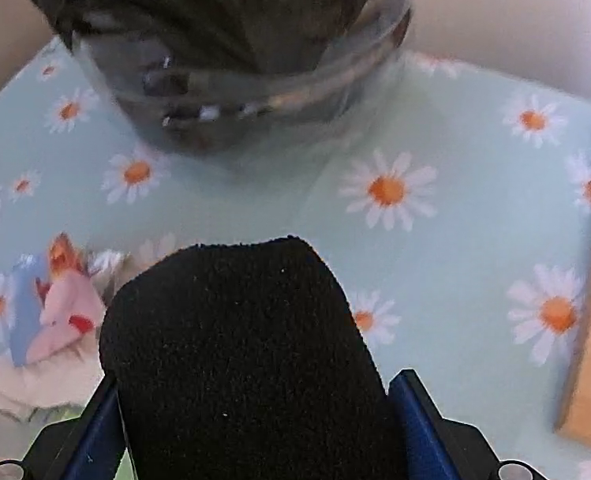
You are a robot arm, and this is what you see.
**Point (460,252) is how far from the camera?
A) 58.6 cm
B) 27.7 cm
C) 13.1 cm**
B) 27.7 cm

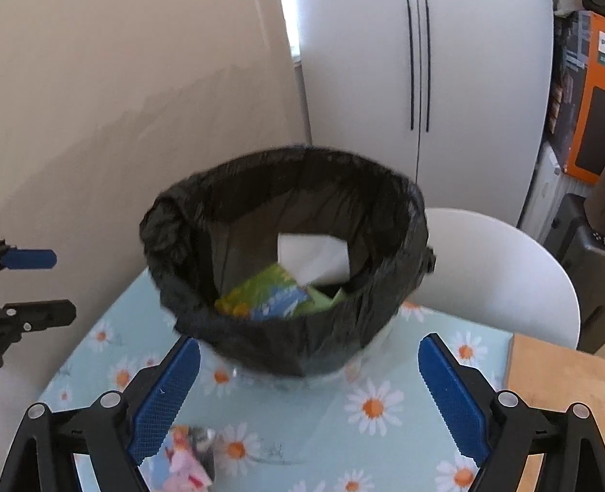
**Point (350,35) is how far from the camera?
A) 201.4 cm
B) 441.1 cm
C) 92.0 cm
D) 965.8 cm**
C) 92.0 cm

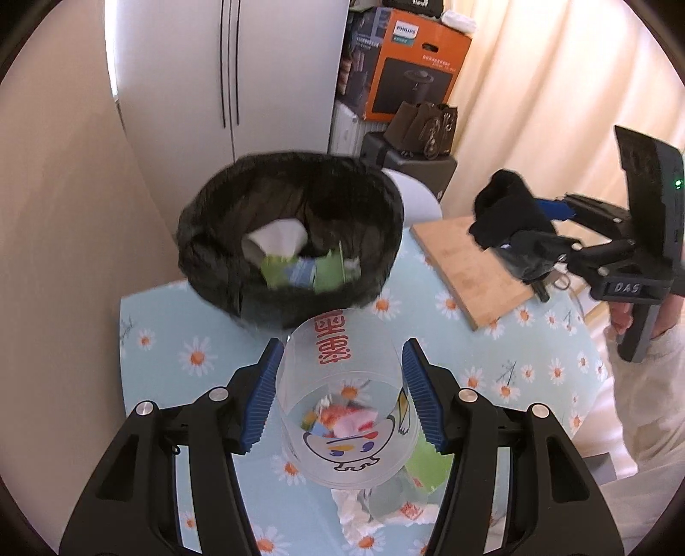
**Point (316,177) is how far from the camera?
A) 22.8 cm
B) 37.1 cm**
B) 37.1 cm

